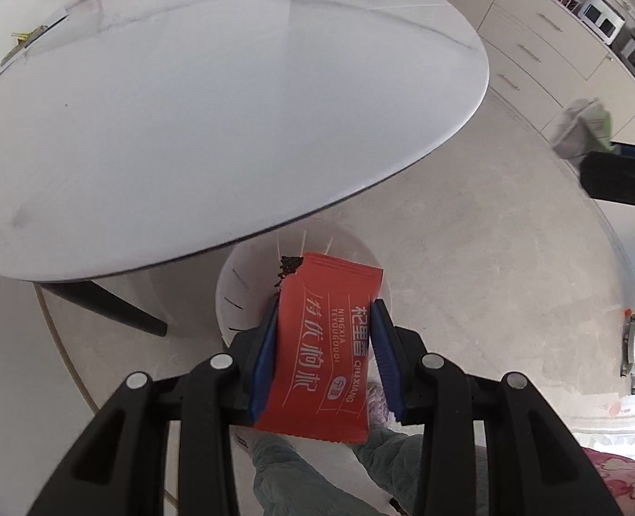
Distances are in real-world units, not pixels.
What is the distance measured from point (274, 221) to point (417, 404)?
140 millimetres

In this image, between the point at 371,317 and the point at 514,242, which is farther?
the point at 514,242

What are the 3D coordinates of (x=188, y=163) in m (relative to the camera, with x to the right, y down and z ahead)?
(-0.094, -0.067, 0.185)

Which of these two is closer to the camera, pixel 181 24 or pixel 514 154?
pixel 181 24

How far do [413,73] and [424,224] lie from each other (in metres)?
0.881

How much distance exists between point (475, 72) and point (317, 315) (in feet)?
1.306

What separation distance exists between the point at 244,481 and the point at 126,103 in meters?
0.992

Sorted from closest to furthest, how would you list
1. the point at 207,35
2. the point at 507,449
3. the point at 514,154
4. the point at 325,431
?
the point at 507,449, the point at 325,431, the point at 207,35, the point at 514,154

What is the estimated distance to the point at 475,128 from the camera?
135.7 cm

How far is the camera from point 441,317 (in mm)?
967

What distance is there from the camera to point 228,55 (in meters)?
0.232

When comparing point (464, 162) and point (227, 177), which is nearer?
point (227, 177)

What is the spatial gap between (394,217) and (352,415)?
3.401 ft

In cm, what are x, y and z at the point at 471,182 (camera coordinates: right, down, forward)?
(73.7, -35.7, 119.9)

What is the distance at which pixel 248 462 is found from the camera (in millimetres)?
712

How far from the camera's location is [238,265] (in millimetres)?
410

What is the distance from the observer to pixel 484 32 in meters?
1.227

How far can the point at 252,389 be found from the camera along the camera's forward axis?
0.071 meters

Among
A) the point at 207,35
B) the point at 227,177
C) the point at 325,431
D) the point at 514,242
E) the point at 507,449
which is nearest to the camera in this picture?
the point at 507,449

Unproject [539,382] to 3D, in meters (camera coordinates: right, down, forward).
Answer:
(1.009, 0.595, 0.930)

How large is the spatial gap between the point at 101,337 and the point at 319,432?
102.6cm

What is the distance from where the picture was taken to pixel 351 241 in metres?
0.437

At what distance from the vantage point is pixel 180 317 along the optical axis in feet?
2.730
